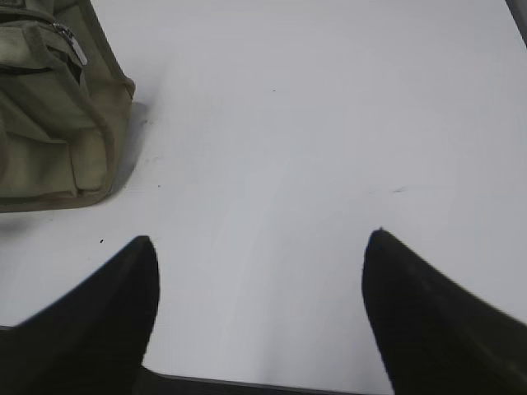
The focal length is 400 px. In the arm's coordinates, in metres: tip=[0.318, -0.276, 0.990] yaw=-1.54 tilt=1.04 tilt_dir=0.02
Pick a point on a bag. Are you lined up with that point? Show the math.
Bag: at (67, 92)
Going straight down, the gripper lands at: (250, 388)
Gap right in the picture ~ -0.148 m
Gap up in the picture ~ 0.198 m
Picture right, in the arm's axes = (cos(yaw), sin(yaw)) = (cos(-1.54), sin(-1.54)) = (0.031, -1.000)
Picture up, in the arm's axes = (-sin(yaw), cos(yaw)) = (1.000, 0.031)
Move = gap right * picture right + gap up * picture up = -0.148 * (0.031, -1.000) + 0.198 * (1.000, 0.031) = (0.193, 0.154) m
Goal = tip + move = (0.318, -0.276) + (0.193, 0.154) = (0.511, -0.122) m
Length of the move = sqrt(0.193**2 + 0.154**2) = 0.247 m
Lined up (within 0.02 m)? 0.247 >= 0.02, so no
